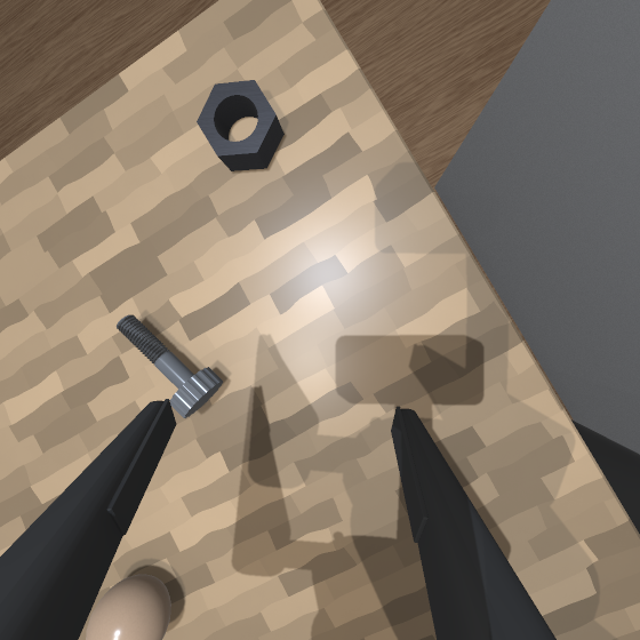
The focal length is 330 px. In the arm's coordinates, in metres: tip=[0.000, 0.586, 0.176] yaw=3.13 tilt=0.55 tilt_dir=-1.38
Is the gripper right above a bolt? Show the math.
Bolt: at (172, 368)
Where the gripper would land: (314, 371)
Gap right in the image: about -0.078 m
Gap up in the image: about 0.001 m
Image right, in the arm's axes = (cos(yaw), sin(yaw)) = (cos(3.13), sin(3.13)) = (-1.000, 0.012)
Image up, in the arm's axes = (-sin(yaw), cos(yaw)) = (-0.012, -1.000)
Move = gap right * image right + gap up * image up = -0.078 * (-1.000, 0.012) + 0.001 * (-0.012, -1.000) = (0.078, -0.002) m
Goal = tip + move = (0.000, 0.586) + (0.078, -0.002) = (0.078, 0.584) m
Distance to move = sqrt(0.078^2 + (-0.002)^2) = 0.078 m
Lined up (within 0.02 m)? 0.078 >= 0.02, so no
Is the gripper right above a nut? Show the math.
Nut: at (232, 110)
Where the gripper would land: (314, 371)
Gap right in the image: about -0.052 m
Gap up in the image: about 0.148 m
Image right, in the arm's axes = (cos(yaw), sin(yaw)) = (cos(3.13), sin(3.13)) = (-1.000, 0.012)
Image up, in the arm's axes = (-sin(yaw), cos(yaw)) = (-0.012, -1.000)
Move = gap right * image right + gap up * image up = -0.052 * (-1.000, 0.012) + 0.148 * (-0.012, -1.000) = (0.050, -0.149) m
Goal = tip + move = (0.000, 0.586) + (0.050, -0.149) = (0.050, 0.437) m
Distance to move = sqrt(0.050^2 + (-0.149)^2) = 0.157 m
Lined up (within 0.02 m)? 0.157 >= 0.02, so no
